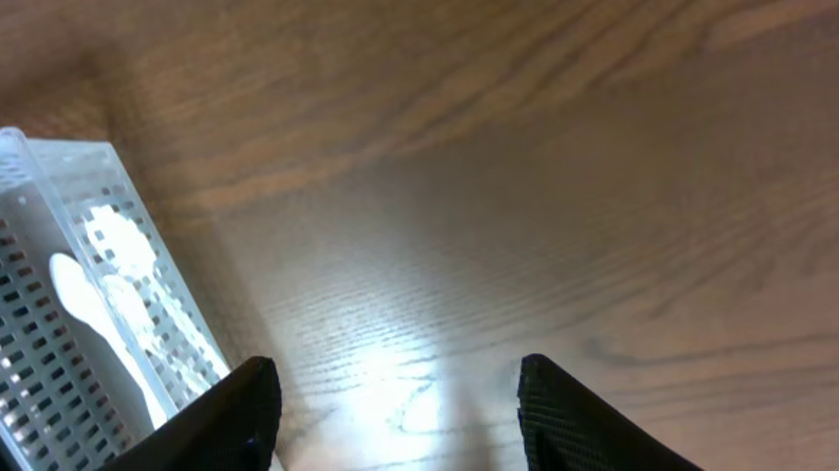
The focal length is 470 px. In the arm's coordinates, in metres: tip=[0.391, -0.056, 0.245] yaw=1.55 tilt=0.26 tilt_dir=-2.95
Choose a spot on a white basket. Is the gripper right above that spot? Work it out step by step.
White basket: at (39, 379)
Going straight down, the gripper lands at: (412, 208)
Error right in the image ≈ -0.272 m
Error up in the image ≈ -0.125 m
Image right, in the arm's axes = (cos(yaw), sin(yaw)) = (cos(1.55), sin(1.55)) = (0.021, 1.000)
Image up, in the arm's axes = (-sin(yaw), cos(yaw)) = (-1.000, 0.021)
Move = error right × image right + error up × image up = -0.272 × (0.021, 1.000) + (-0.125) × (-1.000, 0.021) = (0.119, -0.275) m
New position = tip + move = (0.391, -0.056) + (0.119, -0.275) = (0.510, -0.331) m
Length of the move = √(0.119² + (-0.275)²) = 0.300 m
Lined up (within 0.02 m)? 0.300 ≥ 0.02, so no
